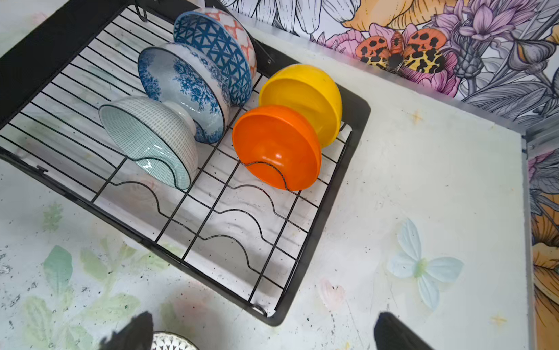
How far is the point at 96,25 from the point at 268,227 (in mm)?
370

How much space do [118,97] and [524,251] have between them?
0.65m

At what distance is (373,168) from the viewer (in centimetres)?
37.1

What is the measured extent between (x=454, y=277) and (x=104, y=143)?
523 mm

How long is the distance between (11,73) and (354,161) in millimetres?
458

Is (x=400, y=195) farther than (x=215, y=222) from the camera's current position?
Yes

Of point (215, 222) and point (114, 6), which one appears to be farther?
point (114, 6)

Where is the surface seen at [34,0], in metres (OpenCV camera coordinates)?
(-0.395, -0.262, 0.366)

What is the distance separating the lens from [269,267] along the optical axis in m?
0.28

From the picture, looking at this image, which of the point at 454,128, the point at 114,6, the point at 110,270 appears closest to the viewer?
the point at 110,270

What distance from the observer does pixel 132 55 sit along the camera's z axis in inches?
13.76

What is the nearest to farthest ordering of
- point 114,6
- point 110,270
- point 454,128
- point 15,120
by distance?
point 110,270
point 15,120
point 114,6
point 454,128

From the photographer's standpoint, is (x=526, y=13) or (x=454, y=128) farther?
(x=454, y=128)

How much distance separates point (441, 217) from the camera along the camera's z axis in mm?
363

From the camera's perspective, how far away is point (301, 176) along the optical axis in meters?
0.29

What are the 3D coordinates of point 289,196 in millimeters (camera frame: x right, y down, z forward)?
(13, 29, 316)

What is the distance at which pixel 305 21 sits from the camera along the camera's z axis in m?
0.44

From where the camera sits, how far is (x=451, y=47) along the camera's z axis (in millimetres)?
411

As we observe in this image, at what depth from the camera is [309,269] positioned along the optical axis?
0.30 m

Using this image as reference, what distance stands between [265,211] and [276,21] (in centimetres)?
35.0

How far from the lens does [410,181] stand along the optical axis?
1.229 feet

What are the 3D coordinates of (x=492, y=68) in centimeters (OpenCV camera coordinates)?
(35.3, -16.3, 42.1)

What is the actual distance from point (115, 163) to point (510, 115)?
2.287 ft
